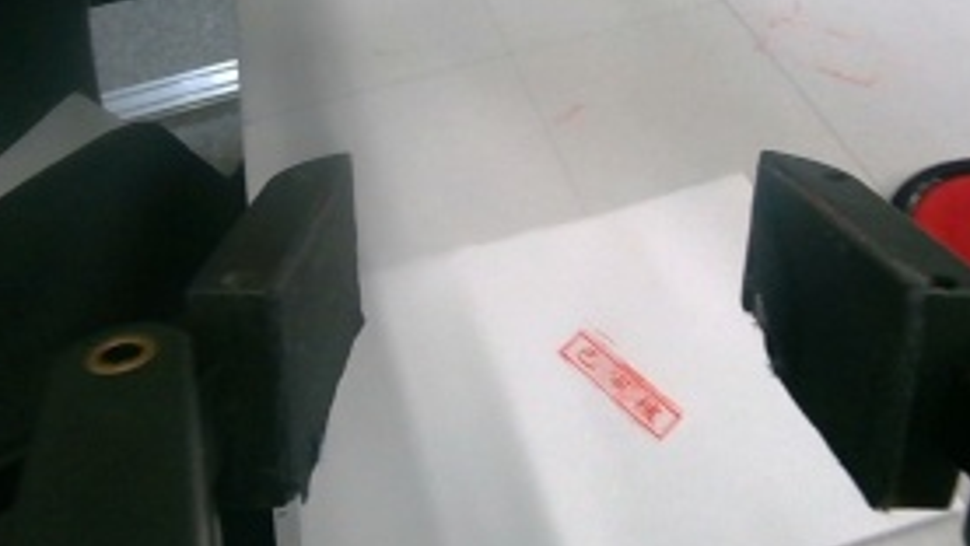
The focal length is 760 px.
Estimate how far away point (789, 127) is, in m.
0.262
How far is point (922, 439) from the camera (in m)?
0.072
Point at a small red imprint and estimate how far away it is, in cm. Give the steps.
Pixel: (618, 379)
Opposite edges: (573, 340), (673, 428)
Size in the image = sqrt((673 - 573)^2 + (428 - 340)^2) = 133 px
True size: about 3.5 cm
Distance = focal length * true size / size in the image = 760 * 3.5 / 133 = 20.0 cm
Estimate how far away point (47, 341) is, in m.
0.239
